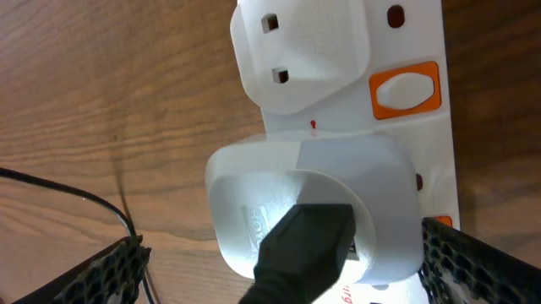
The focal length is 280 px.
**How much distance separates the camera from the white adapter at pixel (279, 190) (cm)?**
7.7 centimetres.

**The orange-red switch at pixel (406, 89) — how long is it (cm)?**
2.2 centimetres.

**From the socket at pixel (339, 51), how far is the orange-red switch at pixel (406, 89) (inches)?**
1.0 inches.

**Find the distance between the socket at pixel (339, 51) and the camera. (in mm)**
89 millimetres.

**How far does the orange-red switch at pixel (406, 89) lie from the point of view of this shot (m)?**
0.088 metres.

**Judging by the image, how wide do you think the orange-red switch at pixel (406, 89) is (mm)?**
15 millimetres.

